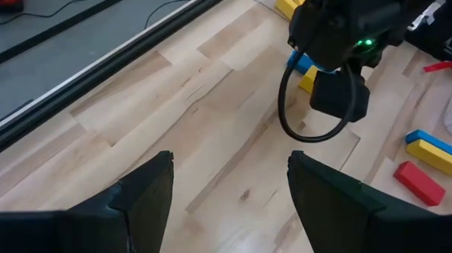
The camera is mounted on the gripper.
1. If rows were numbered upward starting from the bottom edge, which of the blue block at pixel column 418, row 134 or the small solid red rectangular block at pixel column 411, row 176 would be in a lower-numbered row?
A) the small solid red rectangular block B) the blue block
A
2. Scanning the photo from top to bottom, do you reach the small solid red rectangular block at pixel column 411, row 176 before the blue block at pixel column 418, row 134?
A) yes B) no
B
